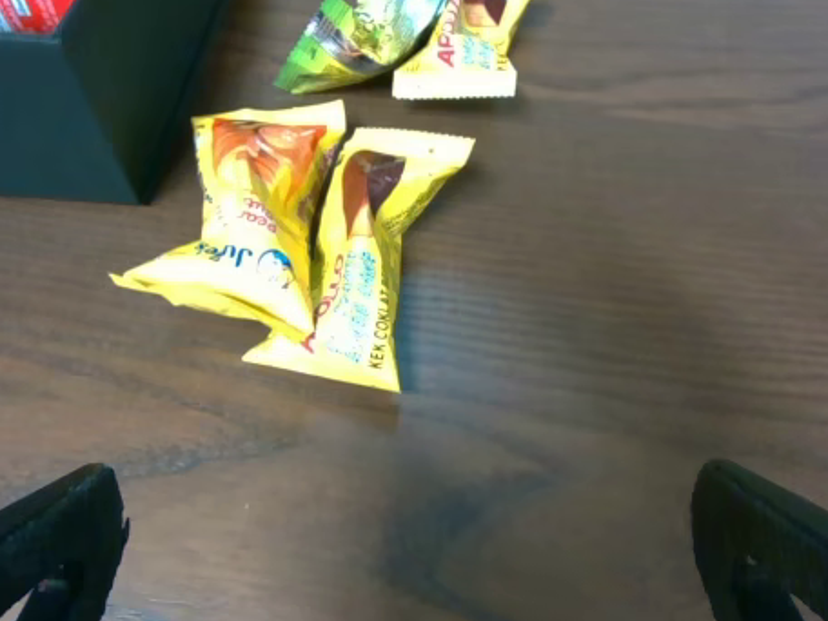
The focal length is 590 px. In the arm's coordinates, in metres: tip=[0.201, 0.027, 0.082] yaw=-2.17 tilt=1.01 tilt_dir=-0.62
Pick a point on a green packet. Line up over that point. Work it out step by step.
Green packet: pixel (356, 40)
Spot straight below the gripper: (389, 587)
Error right in the image ≈ -0.018 m
Error up in the image ≈ 0.212 m
Image right, in the arm's axes = (cos(yaw), sin(yaw)) = (cos(-2.17), sin(-2.17)) = (-0.564, -0.826)
Image up, in the arm's axes = (-sin(yaw), cos(yaw)) = (0.826, -0.564)
Move = error right × image right + error up × image up = -0.018 × (-0.564, -0.826) + 0.212 × (0.826, -0.564) = (0.185, -0.105) m
Target = tip + move = (0.201, 0.027) + (0.185, -0.105) = (0.386, -0.078) m
Distance to move = √(0.185² + (-0.105)²) = 0.213 m
Lined up to begin with (within 0.02 m)? 0.213 ≥ 0.02, so no
